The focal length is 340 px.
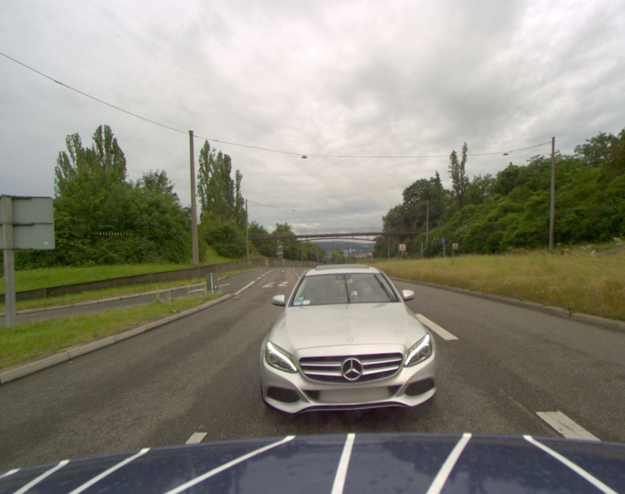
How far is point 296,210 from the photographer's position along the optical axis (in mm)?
60844

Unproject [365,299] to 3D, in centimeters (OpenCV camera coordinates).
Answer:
(84, 82, 520)

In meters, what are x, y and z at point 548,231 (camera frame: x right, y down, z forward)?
(23.80, -1.58, 31.95)

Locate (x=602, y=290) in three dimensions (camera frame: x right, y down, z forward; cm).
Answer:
(669, 98, 711)

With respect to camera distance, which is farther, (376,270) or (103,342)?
(376,270)

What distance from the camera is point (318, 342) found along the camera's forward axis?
3374 mm

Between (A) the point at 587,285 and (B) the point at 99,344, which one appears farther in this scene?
(A) the point at 587,285

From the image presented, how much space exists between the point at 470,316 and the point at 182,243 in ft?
96.2

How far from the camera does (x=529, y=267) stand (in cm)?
1172

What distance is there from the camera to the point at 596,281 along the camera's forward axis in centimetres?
816

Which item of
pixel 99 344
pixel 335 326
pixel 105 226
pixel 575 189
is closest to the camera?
pixel 335 326

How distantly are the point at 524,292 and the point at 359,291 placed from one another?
7.19m

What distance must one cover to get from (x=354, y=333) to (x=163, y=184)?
3801 cm

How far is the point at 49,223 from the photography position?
10789 millimetres

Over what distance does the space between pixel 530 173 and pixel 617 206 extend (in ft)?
120

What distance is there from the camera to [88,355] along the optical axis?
6.68 metres

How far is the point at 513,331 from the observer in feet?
22.0

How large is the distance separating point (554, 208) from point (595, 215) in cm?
408

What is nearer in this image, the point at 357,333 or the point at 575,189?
the point at 357,333

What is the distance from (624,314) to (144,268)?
26.9m

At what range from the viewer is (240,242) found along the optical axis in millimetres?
54728

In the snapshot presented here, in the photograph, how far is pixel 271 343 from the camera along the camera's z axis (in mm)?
3658

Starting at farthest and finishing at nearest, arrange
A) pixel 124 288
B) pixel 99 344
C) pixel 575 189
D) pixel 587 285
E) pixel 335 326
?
pixel 575 189 → pixel 124 288 → pixel 587 285 → pixel 99 344 → pixel 335 326
